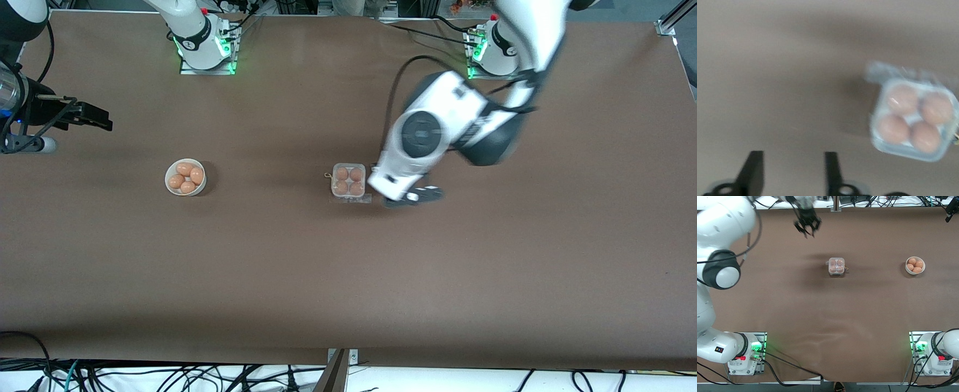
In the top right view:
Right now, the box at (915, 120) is 27.7 cm from the gripper tips.
